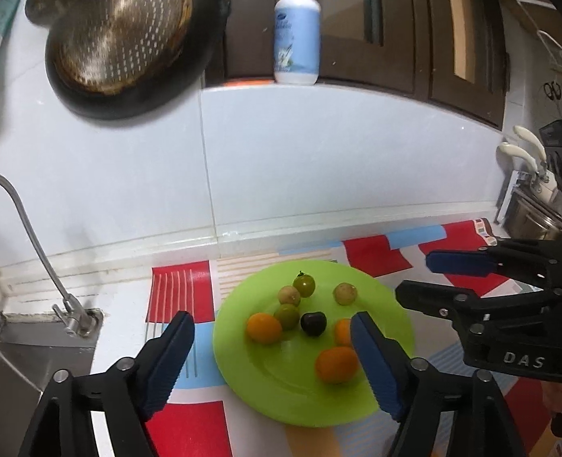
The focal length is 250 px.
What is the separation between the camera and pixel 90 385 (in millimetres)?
54

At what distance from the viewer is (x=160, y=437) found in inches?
5.36

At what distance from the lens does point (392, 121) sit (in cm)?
31.7

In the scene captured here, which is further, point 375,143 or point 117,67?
point 375,143

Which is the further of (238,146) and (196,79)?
(238,146)

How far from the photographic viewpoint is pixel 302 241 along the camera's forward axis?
1.200 feet

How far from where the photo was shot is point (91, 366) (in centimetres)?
19.2

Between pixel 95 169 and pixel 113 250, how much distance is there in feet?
0.414

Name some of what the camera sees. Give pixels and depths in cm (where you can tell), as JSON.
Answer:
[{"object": "white bottle", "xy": [297, 32]}, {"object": "lime green plate", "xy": [259, 394], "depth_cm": 17.9}, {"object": "dark strainer pan", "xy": [126, 44]}, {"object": "steel sink", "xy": [13, 362]}]

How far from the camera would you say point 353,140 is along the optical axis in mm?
321

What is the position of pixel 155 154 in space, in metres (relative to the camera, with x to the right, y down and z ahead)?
(-0.150, -0.092, 0.265)

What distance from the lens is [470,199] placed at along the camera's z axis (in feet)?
1.480

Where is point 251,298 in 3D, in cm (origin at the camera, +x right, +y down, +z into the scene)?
(-3.5, 8.1, 28.1)

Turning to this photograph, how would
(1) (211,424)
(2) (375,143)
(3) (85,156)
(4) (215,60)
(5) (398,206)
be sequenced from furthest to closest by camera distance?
(5) (398,206) > (2) (375,143) > (4) (215,60) > (3) (85,156) > (1) (211,424)

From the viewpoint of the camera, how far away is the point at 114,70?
0.548ft

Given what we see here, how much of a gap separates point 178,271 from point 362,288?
0.247m

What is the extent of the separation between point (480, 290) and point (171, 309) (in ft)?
1.522

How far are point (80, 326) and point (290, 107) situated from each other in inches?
15.90
